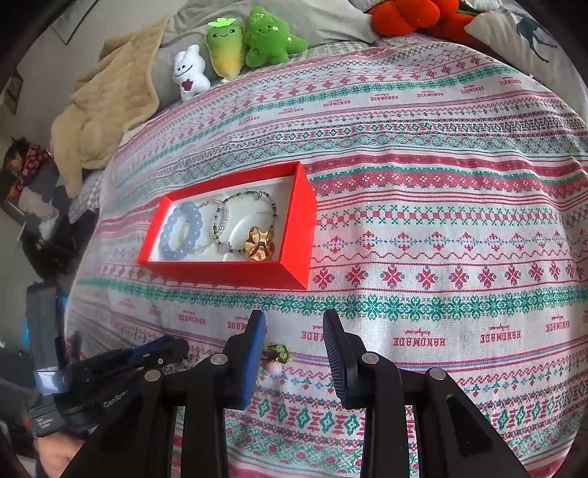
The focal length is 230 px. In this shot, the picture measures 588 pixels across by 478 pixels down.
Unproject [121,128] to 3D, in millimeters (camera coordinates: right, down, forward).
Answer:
(-677, -506, 574)

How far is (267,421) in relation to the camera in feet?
0.467

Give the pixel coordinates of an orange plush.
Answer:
(408, 14)

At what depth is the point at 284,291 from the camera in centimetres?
18.7

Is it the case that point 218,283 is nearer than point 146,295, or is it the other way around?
point 218,283

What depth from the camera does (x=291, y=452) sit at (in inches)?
4.71

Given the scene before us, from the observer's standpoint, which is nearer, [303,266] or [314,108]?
[303,266]

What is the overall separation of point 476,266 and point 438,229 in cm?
4.5

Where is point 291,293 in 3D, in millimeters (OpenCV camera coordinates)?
(-3, 28, 185)

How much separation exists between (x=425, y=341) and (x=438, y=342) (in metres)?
0.011

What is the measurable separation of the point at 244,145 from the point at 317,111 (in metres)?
0.115

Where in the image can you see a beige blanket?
[107,107]

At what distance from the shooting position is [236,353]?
0.083 metres

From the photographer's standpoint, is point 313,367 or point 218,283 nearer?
point 313,367

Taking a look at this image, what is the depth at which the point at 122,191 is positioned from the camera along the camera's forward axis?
1.357 ft

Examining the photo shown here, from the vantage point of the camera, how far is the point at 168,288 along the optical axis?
240 millimetres

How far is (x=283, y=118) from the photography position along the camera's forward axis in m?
0.287

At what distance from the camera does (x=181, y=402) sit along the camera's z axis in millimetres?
61

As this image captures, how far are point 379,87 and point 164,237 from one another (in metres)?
0.348

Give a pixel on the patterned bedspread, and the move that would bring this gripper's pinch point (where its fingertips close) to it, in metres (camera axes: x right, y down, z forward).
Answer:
(441, 239), offset (0.117, -0.052, 0.027)
